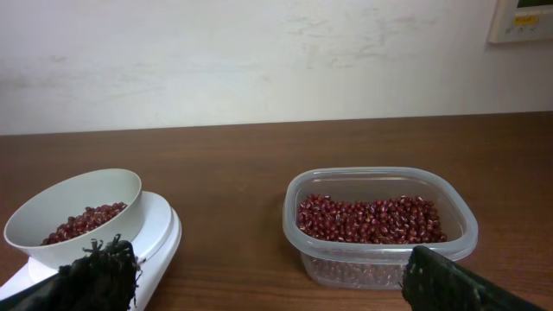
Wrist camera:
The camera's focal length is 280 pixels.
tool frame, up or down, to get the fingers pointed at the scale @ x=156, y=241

down

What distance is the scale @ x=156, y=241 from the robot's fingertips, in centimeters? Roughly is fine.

24cm

